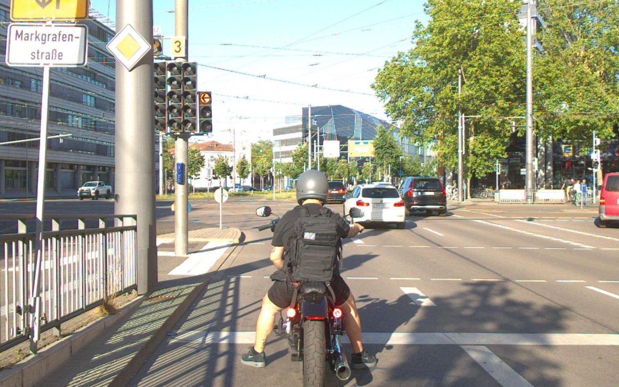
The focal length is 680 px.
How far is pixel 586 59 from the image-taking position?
6915 cm

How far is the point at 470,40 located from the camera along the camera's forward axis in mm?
60673

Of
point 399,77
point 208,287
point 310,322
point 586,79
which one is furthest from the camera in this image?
point 399,77

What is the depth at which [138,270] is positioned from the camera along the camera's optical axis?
329 inches

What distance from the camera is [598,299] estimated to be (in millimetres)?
9355

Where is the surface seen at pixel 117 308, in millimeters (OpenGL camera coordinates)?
(-1963, -1123, -6944)

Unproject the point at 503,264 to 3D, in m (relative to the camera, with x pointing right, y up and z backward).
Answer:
(3.83, -1.34, -13.42)

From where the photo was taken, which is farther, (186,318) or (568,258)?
(568,258)

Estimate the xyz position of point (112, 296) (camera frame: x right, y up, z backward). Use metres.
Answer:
(-2.03, -1.01, -7.00)

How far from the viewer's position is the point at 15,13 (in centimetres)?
526

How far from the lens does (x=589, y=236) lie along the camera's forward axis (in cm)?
2027

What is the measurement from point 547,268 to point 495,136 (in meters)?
63.3

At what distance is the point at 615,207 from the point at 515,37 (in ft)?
133

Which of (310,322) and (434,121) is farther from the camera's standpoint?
(434,121)

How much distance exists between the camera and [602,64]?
2417 inches

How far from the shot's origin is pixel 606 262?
13.9 meters

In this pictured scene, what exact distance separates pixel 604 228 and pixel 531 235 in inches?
187

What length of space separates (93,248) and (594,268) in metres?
9.85

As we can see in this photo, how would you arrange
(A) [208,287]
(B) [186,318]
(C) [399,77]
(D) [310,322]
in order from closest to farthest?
(D) [310,322]
(B) [186,318]
(A) [208,287]
(C) [399,77]

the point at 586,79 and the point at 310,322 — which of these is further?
the point at 586,79

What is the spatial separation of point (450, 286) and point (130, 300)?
4.94 meters

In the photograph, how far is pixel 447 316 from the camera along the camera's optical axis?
7944 millimetres

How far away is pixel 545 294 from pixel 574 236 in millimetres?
11531
